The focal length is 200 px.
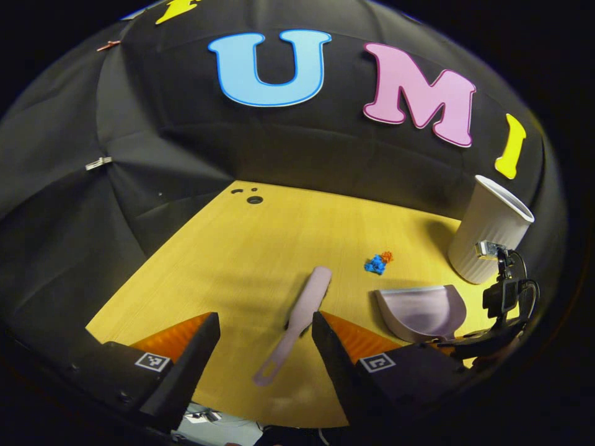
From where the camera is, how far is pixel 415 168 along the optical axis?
552 millimetres

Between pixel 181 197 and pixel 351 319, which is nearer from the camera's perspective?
pixel 351 319

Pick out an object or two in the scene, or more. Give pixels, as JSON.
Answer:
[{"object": "dustpan", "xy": [421, 313]}]

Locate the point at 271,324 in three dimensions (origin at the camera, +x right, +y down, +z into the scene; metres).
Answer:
(-0.036, 0.191, 0.288)

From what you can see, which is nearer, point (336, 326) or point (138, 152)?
point (336, 326)

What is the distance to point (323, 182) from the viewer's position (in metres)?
0.642

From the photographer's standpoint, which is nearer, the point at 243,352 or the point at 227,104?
the point at 243,352

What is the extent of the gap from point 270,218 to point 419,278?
44.0cm

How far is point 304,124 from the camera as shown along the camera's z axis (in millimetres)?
499

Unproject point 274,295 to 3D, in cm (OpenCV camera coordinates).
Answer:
(-3.8, 15.2, 34.4)

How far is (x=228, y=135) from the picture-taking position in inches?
21.18

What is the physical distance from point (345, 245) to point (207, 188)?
0.524 metres

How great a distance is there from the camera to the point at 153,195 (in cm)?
55.4

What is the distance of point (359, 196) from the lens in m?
0.677

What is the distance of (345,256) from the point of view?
0.453 meters

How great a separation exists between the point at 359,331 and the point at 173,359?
11.8 cm

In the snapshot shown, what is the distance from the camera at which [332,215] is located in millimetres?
607

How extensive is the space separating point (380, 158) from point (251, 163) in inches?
16.34
